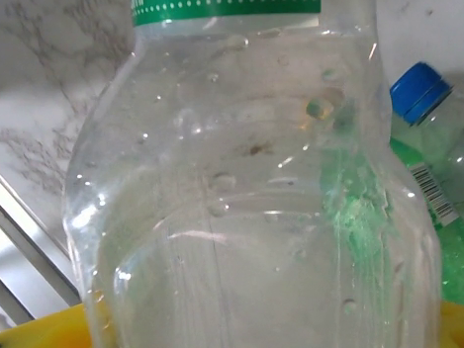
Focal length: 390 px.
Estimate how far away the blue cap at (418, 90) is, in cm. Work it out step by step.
Physical size ≈ 3.1 cm
Opposite edges: (395, 112), (437, 73)
Size in pixels = sqrt((437 - 395)^2 + (112 - 73)^2) = 57 px
Depth = focal length * physical size / size in pixels = 390 * 3.1 / 57 = 21.2 cm
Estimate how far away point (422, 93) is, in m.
0.20
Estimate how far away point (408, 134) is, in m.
0.22
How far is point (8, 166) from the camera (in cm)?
24.6
